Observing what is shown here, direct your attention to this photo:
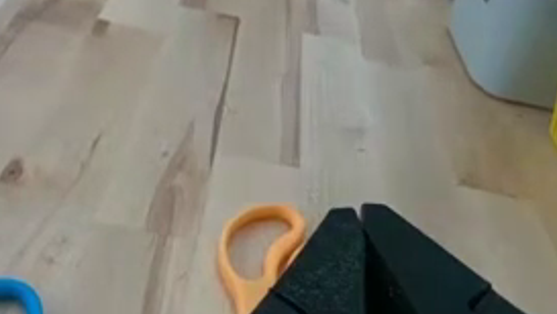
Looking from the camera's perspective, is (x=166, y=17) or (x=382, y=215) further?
(x=166, y=17)

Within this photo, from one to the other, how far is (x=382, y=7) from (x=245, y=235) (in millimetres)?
307

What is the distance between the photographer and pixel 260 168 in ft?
1.070

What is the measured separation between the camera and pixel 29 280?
245 mm

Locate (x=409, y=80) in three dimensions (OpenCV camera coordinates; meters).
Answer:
(0.087, -0.051, 0.436)

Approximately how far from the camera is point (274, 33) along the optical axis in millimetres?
450

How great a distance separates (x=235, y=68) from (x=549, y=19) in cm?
19.4

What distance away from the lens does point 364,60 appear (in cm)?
44.4

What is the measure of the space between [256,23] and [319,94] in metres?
0.091

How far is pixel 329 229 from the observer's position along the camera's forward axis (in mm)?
96

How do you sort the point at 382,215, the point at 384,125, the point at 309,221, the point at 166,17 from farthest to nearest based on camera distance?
the point at 166,17 > the point at 384,125 > the point at 309,221 > the point at 382,215

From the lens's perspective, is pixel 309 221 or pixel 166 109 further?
pixel 166 109

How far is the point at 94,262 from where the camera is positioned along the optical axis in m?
0.258

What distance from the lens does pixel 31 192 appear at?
281 mm

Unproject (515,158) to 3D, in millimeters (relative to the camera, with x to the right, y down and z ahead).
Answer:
(139, 0, 386)

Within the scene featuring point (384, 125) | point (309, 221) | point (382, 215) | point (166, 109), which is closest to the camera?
point (382, 215)

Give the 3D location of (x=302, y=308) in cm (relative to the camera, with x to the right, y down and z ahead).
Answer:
(0.3, 1.6, 7.1)

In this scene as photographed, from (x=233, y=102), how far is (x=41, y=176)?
11.6 centimetres

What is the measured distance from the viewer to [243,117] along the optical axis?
35.8cm

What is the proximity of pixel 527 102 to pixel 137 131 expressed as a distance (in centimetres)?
26.3

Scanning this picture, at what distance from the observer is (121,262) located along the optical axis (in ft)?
0.857

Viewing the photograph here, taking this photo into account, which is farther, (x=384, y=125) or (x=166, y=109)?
(x=384, y=125)

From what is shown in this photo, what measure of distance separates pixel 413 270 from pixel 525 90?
384 millimetres
